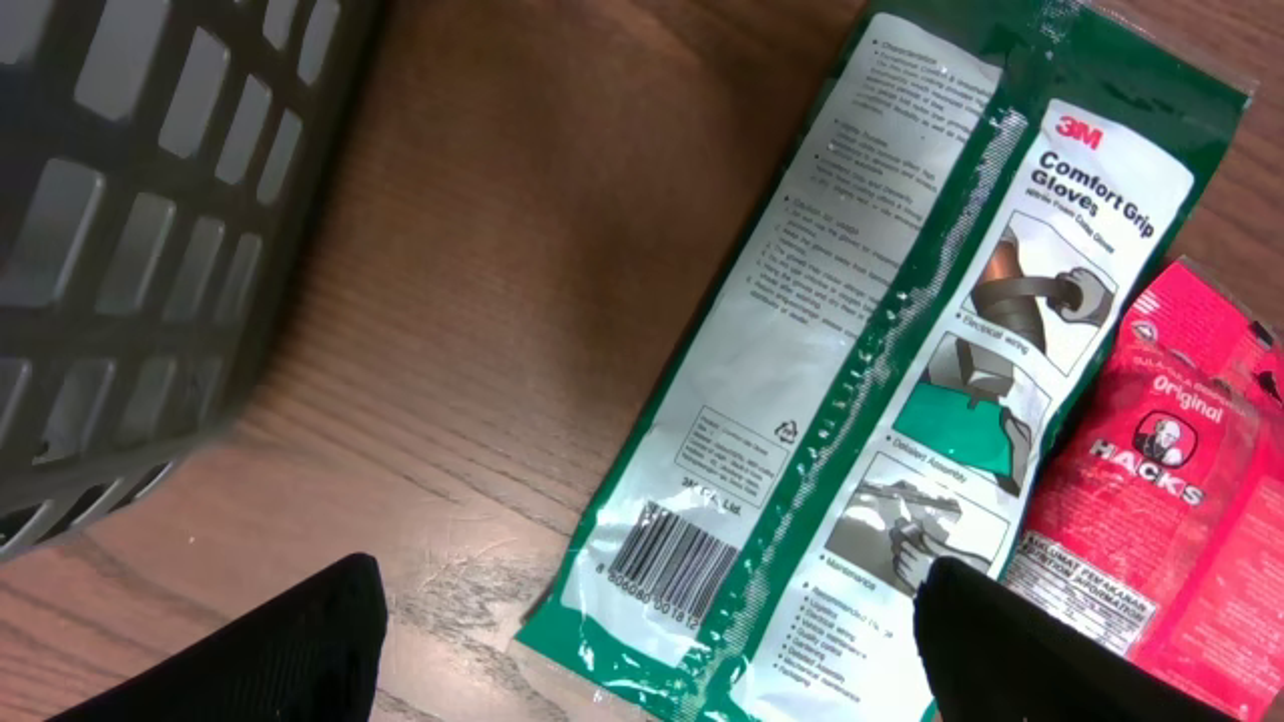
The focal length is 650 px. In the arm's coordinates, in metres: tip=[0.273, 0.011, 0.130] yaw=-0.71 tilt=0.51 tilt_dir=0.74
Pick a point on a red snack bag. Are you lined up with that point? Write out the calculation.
Red snack bag: at (1148, 562)
Where the gripper would land: (616, 477)
Gap right in the picture: about 0.173 m
Gap up in the picture: about -0.023 m
Picture right, in the arm's axes = (cos(yaw), sin(yaw)) = (cos(-0.71), sin(-0.71)) = (0.758, -0.652)
Picture up, in the arm's axes = (-sin(yaw), cos(yaw)) = (0.652, 0.758)
Move = gap right * picture right + gap up * picture up = 0.173 * (0.758, -0.652) + (-0.023) * (0.652, 0.758) = (0.116, -0.130) m
Goal = tip + move = (0.273, 0.011) + (0.116, -0.130) = (0.389, -0.119) m
Length of the move = sqrt(0.116^2 + (-0.130)^2) = 0.174 m
Lined up (within 0.02 m)? 0.174 >= 0.02, so no
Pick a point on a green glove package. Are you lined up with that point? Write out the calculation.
Green glove package: at (1014, 141)
Where the gripper would land: (616, 477)
Gap right in the picture: about 0.137 m
Gap up in the picture: about 0.119 m
Picture right, in the arm's axes = (cos(yaw), sin(yaw)) = (cos(-0.71), sin(-0.71)) = (0.758, -0.652)
Picture up, in the arm's axes = (-sin(yaw), cos(yaw)) = (0.652, 0.758)
Move = gap right * picture right + gap up * picture up = 0.137 * (0.758, -0.652) + 0.119 * (0.652, 0.758) = (0.181, 0.001) m
Goal = tip + move = (0.273, 0.011) + (0.181, 0.001) = (0.454, 0.012) m
Length of the move = sqrt(0.181^2 + 0.001^2) = 0.181 m
Lined up (within 0.02 m)? 0.181 >= 0.02, so no
